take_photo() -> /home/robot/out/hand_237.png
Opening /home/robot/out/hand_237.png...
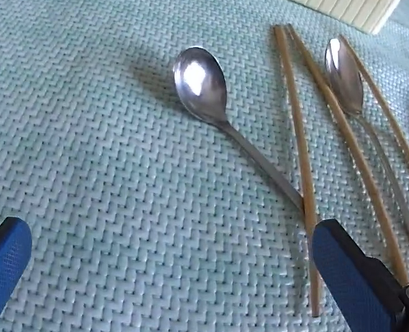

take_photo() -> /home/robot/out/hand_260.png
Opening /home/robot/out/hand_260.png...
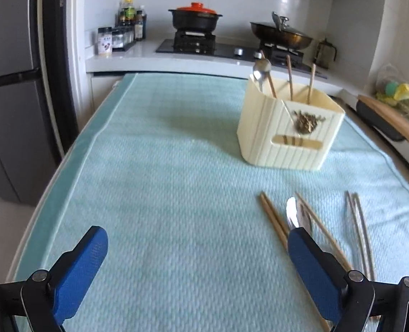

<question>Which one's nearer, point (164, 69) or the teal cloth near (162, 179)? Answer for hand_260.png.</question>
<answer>The teal cloth near (162, 179)</answer>
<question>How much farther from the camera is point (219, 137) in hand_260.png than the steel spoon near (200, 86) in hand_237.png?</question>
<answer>0.241 metres</answer>
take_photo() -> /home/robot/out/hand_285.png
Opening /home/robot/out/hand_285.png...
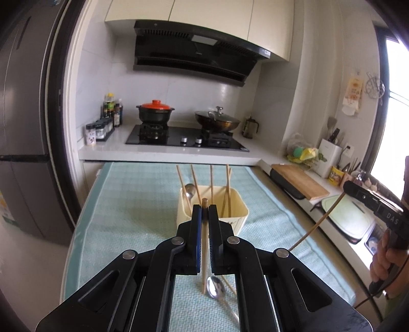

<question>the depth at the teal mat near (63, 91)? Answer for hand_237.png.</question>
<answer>About 0.170 metres</answer>
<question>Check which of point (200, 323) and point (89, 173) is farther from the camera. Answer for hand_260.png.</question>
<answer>Point (89, 173)</answer>
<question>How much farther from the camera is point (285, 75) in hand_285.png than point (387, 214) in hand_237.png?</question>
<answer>0.710 metres</answer>
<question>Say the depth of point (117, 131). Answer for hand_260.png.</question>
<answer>About 0.405 metres</answer>
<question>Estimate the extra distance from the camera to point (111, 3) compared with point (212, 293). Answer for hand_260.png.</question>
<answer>About 0.557 metres</answer>
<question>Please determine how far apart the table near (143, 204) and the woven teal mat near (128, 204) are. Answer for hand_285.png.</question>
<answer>About 0.053 metres</answer>
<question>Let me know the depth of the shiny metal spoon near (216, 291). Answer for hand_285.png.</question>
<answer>About 0.265 metres</answer>
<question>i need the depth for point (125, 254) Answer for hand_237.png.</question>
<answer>About 0.138 metres</answer>
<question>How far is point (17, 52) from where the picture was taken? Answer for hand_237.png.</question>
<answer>About 0.174 metres</answer>
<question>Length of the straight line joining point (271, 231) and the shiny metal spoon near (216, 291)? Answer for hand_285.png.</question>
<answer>About 0.299 metres</answer>
